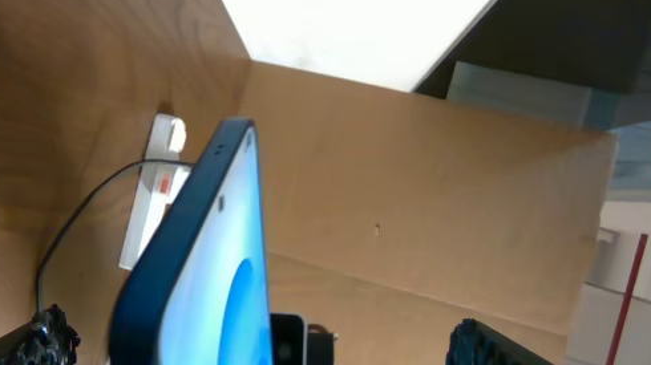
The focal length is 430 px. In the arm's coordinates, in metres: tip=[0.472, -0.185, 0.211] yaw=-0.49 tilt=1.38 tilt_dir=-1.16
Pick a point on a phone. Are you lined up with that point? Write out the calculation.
Phone: pixel (189, 336)
Spot straight below the gripper: (222, 333)
Offset right in the picture ≈ -0.005 m
Offset up in the picture ≈ 0.024 m
Picture right, in the arm's axes = (cos(yaw), sin(yaw)) = (cos(-0.49), sin(-0.49)) = (0.882, -0.471)
Picture up, in the arm's axes = (-sin(yaw), cos(yaw)) = (0.471, 0.882)
Move = offset right · picture right + offset up · picture up = -0.005 · (0.882, -0.471) + 0.024 · (0.471, 0.882) = (0.007, 0.024) m
Goal = tip + move = (0.472, -0.185) + (0.007, 0.024) = (0.479, -0.161) m
Distance to move = √(0.007² + 0.024²) = 0.025 m
Lined up (within 0.02 m)? 0.025 ≥ 0.02, so no
